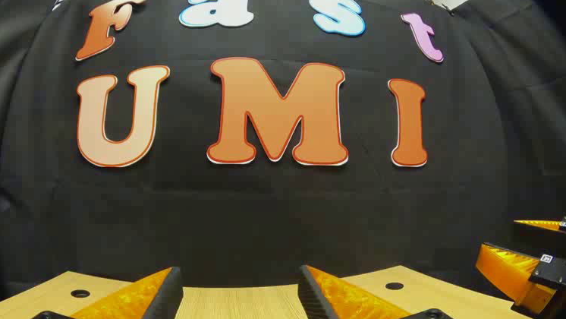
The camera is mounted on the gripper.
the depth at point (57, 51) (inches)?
Around 19.3 in.
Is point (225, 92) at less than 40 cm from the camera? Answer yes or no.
no
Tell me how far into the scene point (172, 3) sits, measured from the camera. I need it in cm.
60.6 cm from the camera.
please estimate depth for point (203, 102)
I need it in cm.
59.9 cm.
